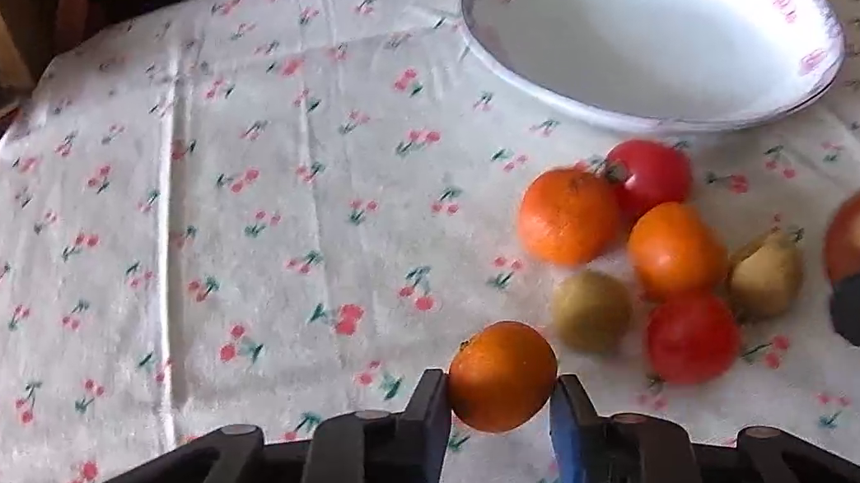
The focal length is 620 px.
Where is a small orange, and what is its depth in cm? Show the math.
Pixel: (503, 373)
Endpoints: (472, 337), (530, 418)
Apparent span = √((530 - 472)² + (418 - 337)²) = 100 px
Physical span ≈ 2.4 cm
Depth = focal length × physical span / apparent span = 620 × 2.4 / 100 = 14.9 cm
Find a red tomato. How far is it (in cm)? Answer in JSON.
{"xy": [691, 336], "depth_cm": 17.1}
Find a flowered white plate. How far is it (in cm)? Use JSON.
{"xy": [631, 24], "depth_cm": 29.5}
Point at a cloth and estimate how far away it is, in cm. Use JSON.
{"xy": [247, 206], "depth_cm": 23.3}
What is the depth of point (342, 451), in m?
0.09
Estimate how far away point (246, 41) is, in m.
0.31
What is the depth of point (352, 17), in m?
0.31
